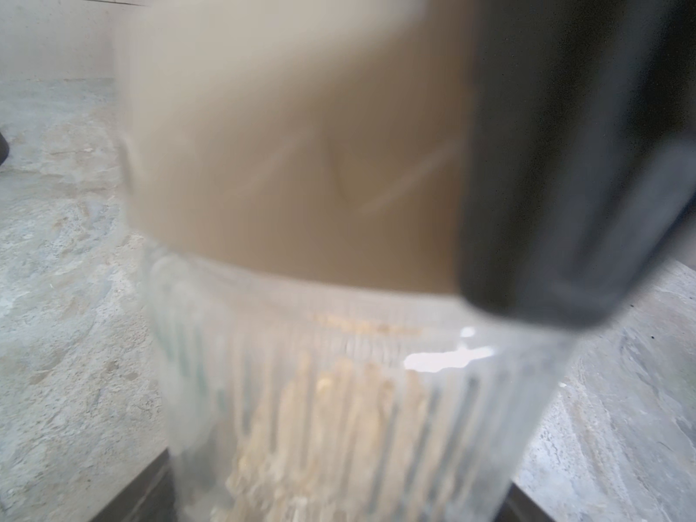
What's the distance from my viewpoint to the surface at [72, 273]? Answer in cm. 18.2 cm
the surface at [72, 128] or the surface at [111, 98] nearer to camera the surface at [72, 128]
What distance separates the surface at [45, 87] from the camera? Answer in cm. 32.0 cm
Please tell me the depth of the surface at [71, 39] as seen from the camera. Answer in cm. 35.3 cm
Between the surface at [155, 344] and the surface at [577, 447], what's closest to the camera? the surface at [155, 344]
